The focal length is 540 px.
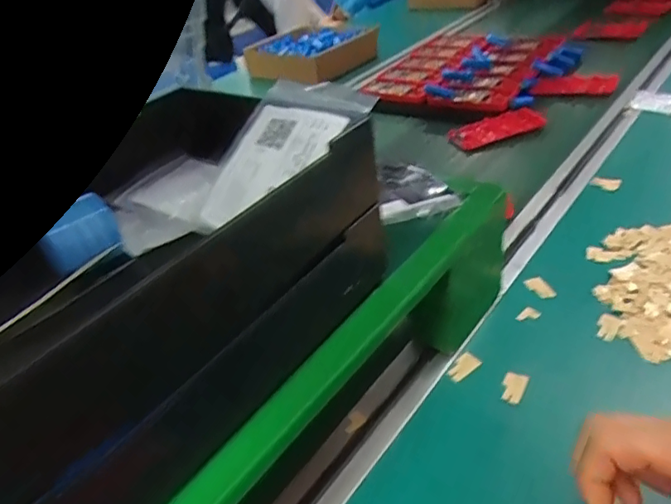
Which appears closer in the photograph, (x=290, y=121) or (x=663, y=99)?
(x=290, y=121)

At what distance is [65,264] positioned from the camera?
0.274 metres

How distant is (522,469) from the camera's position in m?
0.390

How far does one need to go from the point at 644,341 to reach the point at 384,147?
19.97 inches

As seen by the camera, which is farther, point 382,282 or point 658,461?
point 382,282

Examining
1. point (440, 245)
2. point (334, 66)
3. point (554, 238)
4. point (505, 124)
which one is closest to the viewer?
point (440, 245)

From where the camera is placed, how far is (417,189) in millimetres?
428

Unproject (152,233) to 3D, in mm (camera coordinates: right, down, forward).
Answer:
(-104, -11, 308)

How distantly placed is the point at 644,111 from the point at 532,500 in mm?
562

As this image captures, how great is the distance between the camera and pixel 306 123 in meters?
0.297

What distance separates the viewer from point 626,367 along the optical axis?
405 millimetres

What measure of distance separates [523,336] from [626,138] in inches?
14.07

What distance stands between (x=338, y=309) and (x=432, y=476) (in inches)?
6.63

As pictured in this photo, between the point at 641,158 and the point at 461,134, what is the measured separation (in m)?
0.224

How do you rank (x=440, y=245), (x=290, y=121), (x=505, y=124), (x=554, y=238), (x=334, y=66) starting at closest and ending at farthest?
(x=290, y=121) → (x=440, y=245) → (x=554, y=238) → (x=505, y=124) → (x=334, y=66)

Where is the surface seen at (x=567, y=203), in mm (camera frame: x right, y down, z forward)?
(251, -52, 588)

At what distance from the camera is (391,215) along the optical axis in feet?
1.349

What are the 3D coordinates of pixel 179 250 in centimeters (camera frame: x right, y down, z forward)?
(-8.6, -0.1, 30.2)

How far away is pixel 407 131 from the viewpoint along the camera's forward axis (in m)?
0.810

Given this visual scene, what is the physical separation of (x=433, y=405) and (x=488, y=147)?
0.425m

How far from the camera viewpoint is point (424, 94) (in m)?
0.854

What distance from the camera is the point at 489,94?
820 mm

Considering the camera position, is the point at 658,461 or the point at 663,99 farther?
the point at 663,99
